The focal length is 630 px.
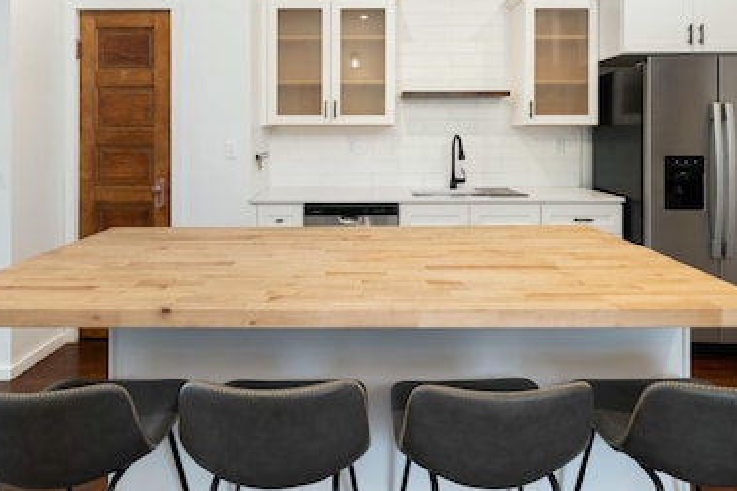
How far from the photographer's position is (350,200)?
3.91m

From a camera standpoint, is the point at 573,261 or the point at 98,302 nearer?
the point at 98,302

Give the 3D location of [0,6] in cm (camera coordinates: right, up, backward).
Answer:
(-199, 130, -334)

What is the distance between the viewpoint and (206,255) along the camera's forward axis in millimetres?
1953

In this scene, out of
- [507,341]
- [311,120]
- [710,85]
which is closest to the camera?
[507,341]

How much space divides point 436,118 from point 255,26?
4.83 feet

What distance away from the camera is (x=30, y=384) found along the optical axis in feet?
11.2

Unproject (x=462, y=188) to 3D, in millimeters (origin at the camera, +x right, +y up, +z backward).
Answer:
(682, 418, -4491)

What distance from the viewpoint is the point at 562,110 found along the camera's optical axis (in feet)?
13.8

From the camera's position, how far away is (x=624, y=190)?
3.93 m

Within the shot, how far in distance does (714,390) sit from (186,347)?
1.32 metres

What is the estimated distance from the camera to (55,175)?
3.89 metres

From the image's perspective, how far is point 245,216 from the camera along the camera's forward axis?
3935mm

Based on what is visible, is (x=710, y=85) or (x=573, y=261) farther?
(x=710, y=85)

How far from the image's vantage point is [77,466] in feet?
4.45

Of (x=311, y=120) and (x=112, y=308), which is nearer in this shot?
(x=112, y=308)

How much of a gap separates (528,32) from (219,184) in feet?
7.49

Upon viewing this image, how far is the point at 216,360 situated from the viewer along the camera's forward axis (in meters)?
1.80

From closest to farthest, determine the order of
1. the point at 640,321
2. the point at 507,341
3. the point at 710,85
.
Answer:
1. the point at 640,321
2. the point at 507,341
3. the point at 710,85

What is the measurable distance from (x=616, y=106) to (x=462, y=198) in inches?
47.0

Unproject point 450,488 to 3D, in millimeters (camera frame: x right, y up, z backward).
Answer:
(234, -677, -1822)

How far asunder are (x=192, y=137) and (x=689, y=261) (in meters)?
3.09

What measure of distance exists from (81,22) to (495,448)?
12.3 ft
